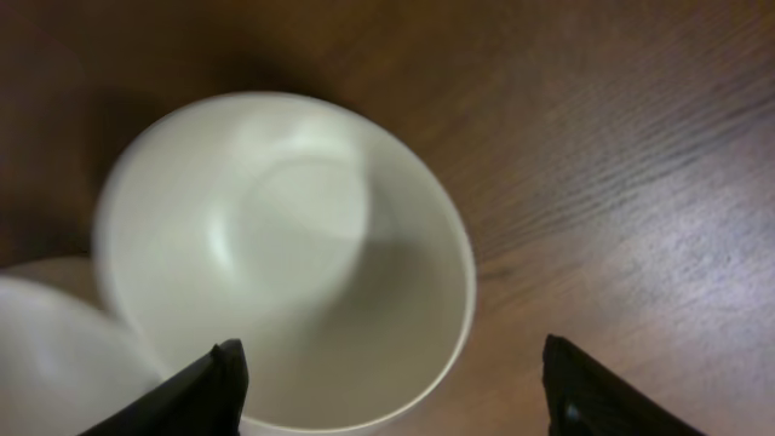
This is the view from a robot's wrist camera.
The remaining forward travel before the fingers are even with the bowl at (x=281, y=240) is 0.138 m.
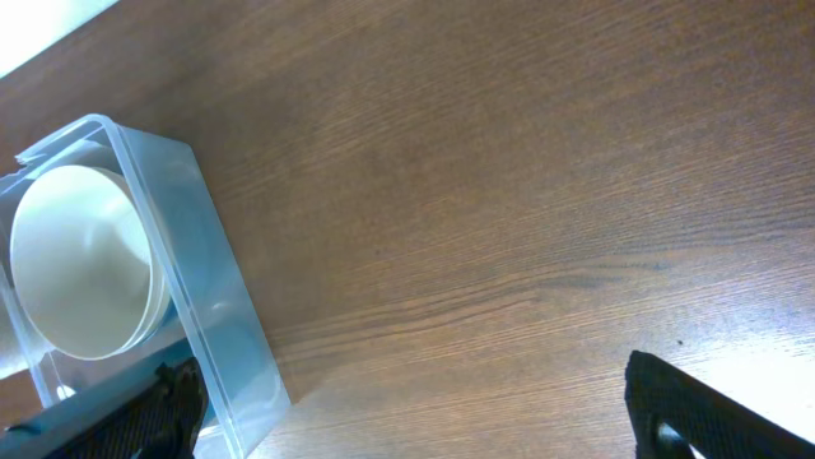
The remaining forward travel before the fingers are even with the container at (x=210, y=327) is 0.204 m.
